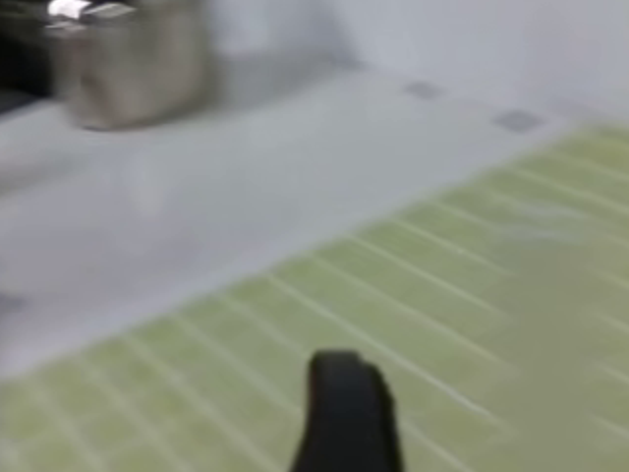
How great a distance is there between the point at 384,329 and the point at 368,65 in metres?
0.626

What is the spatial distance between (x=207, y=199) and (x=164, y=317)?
239 mm

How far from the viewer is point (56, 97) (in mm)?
1376

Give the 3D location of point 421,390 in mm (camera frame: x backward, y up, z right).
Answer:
(-727, -92, 63)

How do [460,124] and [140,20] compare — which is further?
[140,20]

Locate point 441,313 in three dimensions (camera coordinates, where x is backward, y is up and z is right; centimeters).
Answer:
(-80.7, -5.1, 8.3)

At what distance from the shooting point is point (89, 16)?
50.36 inches

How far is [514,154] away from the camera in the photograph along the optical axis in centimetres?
104.0

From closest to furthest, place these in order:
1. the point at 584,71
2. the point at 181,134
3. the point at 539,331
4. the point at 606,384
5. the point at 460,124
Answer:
the point at 606,384
the point at 539,331
the point at 584,71
the point at 460,124
the point at 181,134

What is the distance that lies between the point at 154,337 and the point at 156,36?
0.546 m

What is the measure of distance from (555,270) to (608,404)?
0.156 m

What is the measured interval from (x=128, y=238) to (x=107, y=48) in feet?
1.120

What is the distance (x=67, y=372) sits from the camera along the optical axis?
807 millimetres

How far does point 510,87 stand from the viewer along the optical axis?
1.171 meters

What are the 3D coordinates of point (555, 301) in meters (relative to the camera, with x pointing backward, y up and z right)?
(-0.796, -0.042, 0.154)

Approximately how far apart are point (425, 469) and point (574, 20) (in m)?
0.534

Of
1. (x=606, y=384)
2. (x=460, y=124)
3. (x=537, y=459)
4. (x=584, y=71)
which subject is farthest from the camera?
(x=460, y=124)

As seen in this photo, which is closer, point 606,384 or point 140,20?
point 606,384

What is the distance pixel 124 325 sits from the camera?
0.866 meters

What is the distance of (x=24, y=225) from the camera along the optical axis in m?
1.090

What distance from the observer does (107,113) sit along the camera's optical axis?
1.319 metres

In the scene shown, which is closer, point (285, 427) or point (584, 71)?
point (285, 427)

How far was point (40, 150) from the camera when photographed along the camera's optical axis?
4.238 ft
